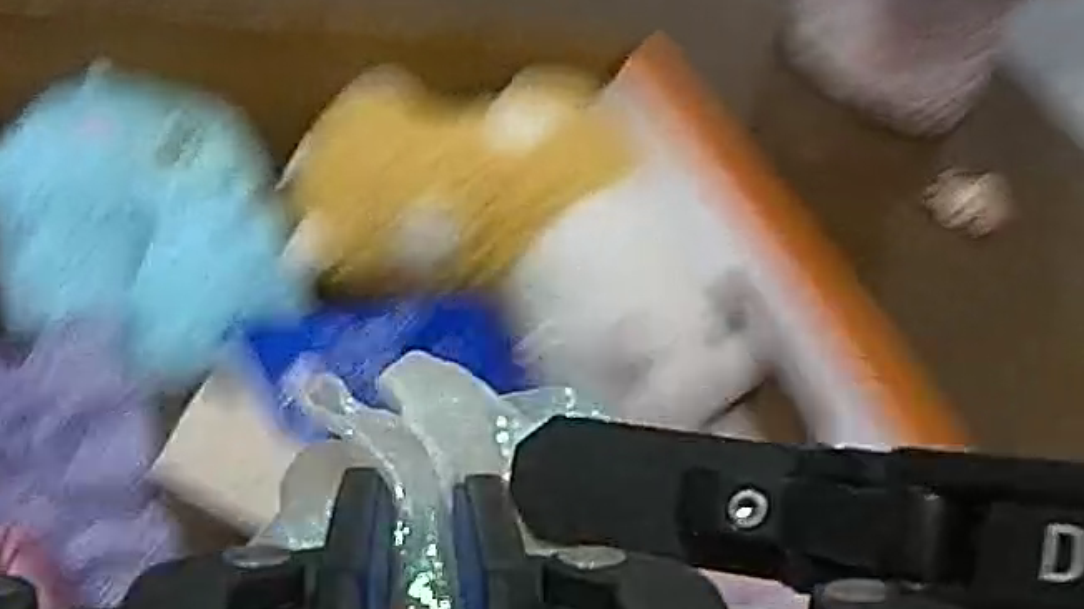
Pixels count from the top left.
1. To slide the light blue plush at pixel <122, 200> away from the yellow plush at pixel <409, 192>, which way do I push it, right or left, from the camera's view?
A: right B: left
B
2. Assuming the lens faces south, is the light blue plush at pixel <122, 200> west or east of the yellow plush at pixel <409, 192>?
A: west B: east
B
